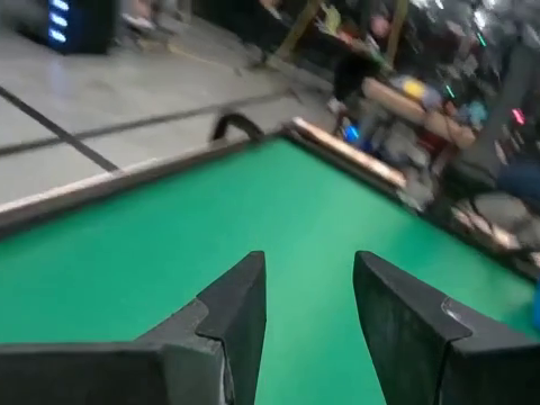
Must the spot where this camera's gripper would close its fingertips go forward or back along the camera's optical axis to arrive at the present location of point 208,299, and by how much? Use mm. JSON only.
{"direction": "back", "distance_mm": 35}

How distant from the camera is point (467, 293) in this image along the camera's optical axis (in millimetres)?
553

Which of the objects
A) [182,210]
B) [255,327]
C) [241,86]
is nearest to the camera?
[255,327]

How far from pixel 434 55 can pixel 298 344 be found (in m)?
3.820

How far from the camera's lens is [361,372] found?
360 millimetres

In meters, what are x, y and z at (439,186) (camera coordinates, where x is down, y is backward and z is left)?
(-0.032, -0.719, -0.337)

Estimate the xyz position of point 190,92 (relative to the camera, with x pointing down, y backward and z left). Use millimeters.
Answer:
(-919, -3074, 665)

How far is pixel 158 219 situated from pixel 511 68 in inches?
28.07

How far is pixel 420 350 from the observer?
6.6 cm

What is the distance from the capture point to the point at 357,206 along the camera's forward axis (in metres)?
0.666

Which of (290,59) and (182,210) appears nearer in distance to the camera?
(182,210)

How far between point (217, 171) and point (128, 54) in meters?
3.293

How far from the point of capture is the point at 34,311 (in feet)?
0.980

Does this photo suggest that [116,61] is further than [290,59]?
No

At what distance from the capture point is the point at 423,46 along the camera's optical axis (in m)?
3.490

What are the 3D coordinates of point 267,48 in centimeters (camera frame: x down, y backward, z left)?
(-178.9, -426.0, 3.4)

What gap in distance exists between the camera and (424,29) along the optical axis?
3.456m

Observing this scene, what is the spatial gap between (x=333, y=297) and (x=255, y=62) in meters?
4.285

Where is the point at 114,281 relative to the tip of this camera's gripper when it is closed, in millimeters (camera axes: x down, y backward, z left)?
(56, -240, 161)

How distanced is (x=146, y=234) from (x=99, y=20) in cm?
305.0

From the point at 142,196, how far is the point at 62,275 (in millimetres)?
158

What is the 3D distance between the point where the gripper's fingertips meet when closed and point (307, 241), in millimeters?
413

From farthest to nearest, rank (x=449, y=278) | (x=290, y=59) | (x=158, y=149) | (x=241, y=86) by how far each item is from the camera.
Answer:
(x=290, y=59) > (x=241, y=86) > (x=158, y=149) > (x=449, y=278)

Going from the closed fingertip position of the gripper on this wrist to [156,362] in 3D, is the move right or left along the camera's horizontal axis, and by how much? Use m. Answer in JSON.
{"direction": "left", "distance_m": 0.023}

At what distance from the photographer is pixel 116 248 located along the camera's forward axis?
0.385 m

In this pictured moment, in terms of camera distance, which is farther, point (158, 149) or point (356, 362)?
point (158, 149)

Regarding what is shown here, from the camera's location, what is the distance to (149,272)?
0.373 meters
